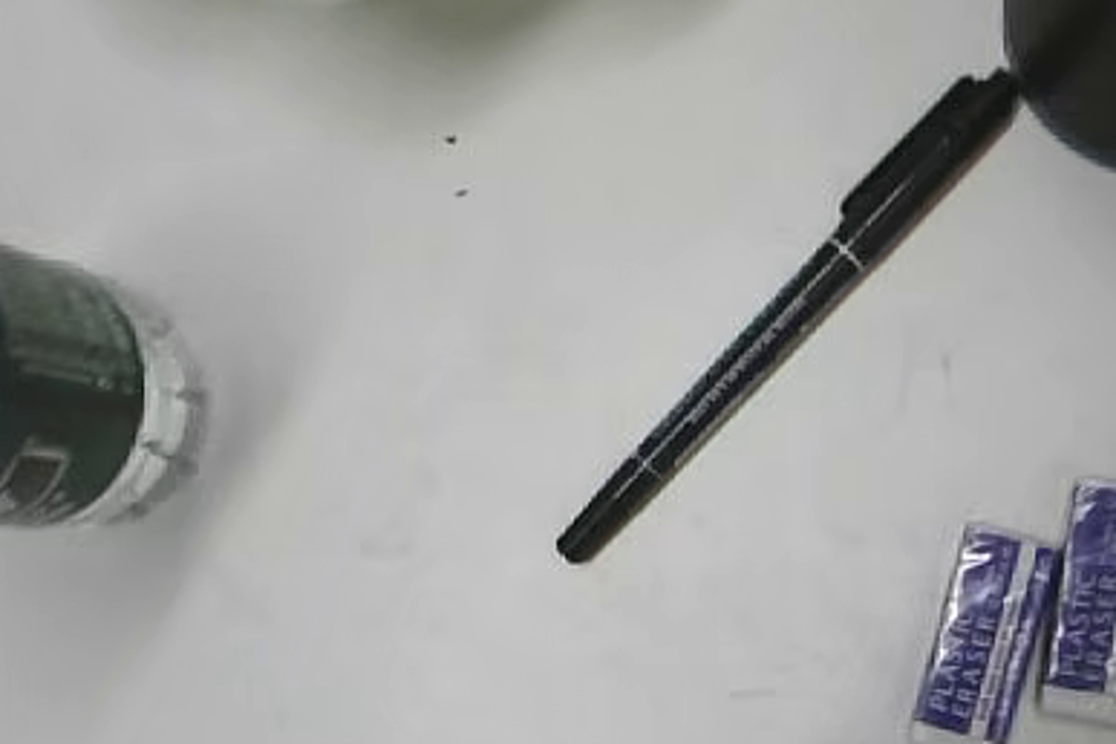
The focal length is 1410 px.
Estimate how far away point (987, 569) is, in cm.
30.4
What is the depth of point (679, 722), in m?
0.320
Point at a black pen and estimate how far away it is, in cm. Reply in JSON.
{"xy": [941, 148], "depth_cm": 31.1}
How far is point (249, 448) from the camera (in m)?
0.339
